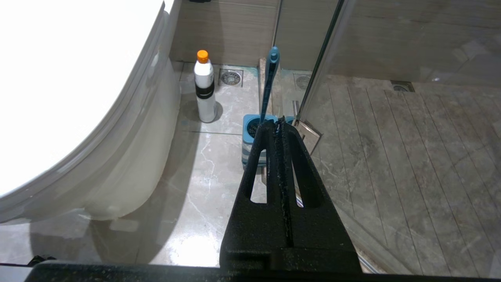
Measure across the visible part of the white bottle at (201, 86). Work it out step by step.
Actual span ≈ 5.8 cm
Edge pixels: (195, 87), (214, 85)
Span in the image = √((214 - 195)² + (87 - 85)²) = 19 px
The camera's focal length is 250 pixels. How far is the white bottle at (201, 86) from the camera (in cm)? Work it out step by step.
Distance = focal length × actual span / span in the image = 250 × 5.8 / 19 = 76.3 cm
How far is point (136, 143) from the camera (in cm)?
58.5
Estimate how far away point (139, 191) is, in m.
0.687
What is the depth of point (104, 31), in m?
0.476
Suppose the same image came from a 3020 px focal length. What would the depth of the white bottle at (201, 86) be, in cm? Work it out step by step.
Distance = focal length × actual span / span in the image = 3020 × 5.8 / 19 = 921.9 cm
